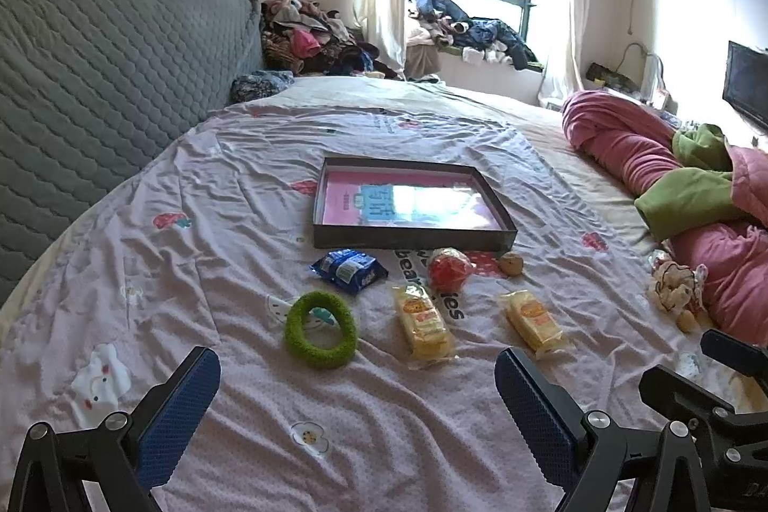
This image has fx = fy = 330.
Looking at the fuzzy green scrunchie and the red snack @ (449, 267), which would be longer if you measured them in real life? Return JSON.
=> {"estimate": "fuzzy green scrunchie"}
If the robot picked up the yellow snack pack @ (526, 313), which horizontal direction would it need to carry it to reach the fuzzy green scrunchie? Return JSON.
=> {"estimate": "left"}
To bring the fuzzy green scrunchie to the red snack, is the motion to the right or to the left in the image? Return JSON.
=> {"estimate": "right"}
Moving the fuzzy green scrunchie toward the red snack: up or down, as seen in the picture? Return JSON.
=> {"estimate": "up"}
